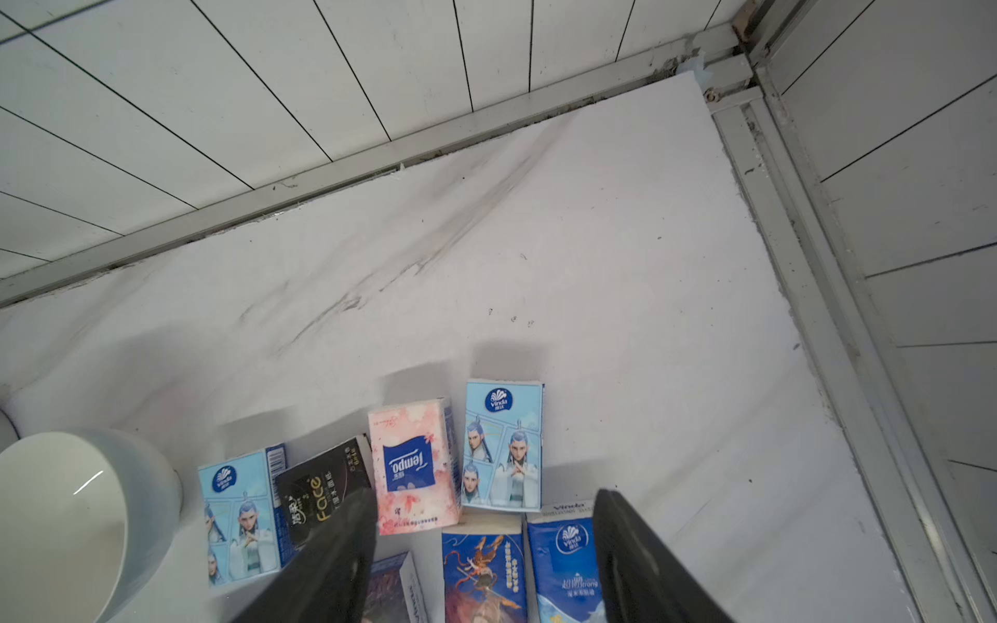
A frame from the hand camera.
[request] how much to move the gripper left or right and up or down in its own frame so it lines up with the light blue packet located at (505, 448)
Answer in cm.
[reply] right: 1.1; down: 8.2
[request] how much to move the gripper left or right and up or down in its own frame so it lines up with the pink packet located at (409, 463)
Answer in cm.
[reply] left: 5.0; down: 9.4
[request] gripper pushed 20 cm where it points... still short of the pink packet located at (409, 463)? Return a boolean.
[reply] False
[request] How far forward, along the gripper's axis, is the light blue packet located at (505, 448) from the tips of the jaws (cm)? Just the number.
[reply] 9.8
